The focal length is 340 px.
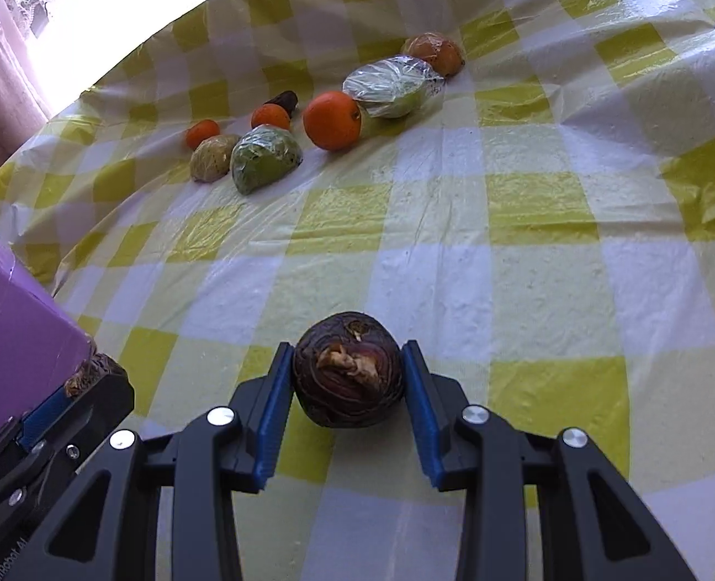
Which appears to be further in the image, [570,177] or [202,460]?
[570,177]

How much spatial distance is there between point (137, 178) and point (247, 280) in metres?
0.283

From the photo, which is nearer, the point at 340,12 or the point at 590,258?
the point at 590,258

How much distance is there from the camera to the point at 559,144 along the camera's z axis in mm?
174

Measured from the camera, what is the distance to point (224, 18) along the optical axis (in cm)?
28.1

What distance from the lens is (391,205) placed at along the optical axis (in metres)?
0.188

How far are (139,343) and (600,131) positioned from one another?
33.4 centimetres

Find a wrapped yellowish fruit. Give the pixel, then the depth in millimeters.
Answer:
[210, 157], 278 millimeters

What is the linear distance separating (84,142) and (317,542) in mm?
543

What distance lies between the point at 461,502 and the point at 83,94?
661 mm

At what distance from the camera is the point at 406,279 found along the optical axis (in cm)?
15.6

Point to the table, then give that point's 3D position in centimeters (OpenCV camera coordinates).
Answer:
(517,248), at (7.4, -1.9, 14.5)

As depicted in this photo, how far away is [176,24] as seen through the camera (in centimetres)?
28.7

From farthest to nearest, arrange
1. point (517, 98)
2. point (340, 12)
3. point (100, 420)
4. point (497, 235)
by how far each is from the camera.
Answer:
1. point (340, 12)
2. point (517, 98)
3. point (497, 235)
4. point (100, 420)

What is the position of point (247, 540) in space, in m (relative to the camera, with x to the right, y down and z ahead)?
(-0.044, 0.103, 0.106)

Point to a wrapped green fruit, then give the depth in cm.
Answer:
[264,163], 23.4 cm

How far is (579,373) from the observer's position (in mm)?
106

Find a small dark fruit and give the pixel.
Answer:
(284, 100)

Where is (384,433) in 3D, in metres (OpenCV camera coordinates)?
(0.010, 0.054, 0.120)

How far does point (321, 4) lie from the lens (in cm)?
26.7

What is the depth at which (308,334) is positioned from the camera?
0.386 feet
